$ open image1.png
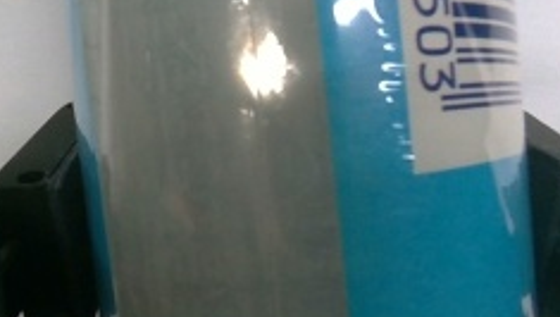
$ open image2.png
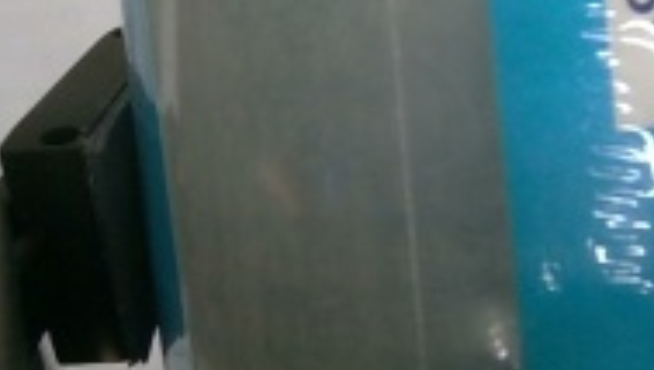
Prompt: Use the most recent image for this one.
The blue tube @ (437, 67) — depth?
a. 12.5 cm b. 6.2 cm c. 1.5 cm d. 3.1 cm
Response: b

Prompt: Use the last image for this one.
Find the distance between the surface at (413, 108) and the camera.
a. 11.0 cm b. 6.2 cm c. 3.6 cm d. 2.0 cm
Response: b

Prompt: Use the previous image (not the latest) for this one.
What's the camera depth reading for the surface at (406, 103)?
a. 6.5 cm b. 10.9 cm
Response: a

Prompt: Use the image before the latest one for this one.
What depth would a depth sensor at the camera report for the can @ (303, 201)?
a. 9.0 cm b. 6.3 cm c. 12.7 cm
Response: b

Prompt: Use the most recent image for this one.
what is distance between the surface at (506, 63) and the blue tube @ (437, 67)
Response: 0.6 cm

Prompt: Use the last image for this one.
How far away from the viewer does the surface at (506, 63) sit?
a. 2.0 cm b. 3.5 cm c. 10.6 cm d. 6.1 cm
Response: d

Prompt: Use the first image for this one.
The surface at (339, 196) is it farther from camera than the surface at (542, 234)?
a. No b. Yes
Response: a

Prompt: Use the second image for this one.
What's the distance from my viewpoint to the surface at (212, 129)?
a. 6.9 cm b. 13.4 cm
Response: a

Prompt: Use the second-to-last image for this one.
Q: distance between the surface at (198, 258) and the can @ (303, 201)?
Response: 1.5 cm

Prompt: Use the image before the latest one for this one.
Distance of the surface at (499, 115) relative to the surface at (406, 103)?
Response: 1.6 cm

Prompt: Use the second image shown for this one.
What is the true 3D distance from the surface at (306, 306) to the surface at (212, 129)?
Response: 1.8 cm

